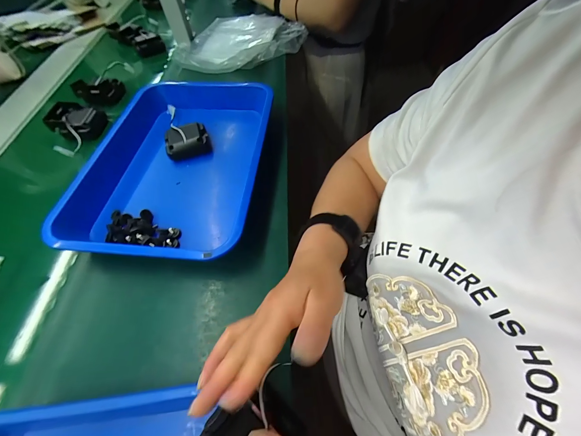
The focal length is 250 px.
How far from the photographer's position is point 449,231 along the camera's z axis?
20.1cm

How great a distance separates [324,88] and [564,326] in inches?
35.90

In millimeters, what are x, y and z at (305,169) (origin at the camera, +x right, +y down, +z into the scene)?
(75, -237, 1232)

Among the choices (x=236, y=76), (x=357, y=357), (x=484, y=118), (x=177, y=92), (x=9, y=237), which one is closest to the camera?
(x=484, y=118)

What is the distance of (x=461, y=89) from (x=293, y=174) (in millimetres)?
1027

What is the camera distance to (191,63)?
0.583m

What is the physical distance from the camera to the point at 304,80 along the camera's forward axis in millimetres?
808

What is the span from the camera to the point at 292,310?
19.3cm

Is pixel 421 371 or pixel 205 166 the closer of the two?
pixel 421 371

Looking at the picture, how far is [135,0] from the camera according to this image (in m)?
0.876

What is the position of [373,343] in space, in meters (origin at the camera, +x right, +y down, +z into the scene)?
(0.093, 0.140, 0.282)

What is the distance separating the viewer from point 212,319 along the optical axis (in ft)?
0.977

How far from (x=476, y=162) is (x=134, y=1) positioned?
1.212 metres

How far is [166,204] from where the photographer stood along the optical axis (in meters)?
0.396

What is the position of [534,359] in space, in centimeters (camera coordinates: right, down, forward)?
(14.6, 8.4, 15.0)

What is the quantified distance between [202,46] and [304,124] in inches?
17.78

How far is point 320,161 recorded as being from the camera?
124.0 cm

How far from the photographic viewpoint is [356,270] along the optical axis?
27.5 cm

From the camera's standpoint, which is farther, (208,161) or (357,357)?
(208,161)

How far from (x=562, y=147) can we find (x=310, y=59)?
2.510ft

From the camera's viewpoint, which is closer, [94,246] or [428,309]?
[428,309]

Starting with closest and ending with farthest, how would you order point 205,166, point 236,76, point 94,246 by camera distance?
1. point 94,246
2. point 205,166
3. point 236,76

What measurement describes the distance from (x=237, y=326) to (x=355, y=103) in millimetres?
1087
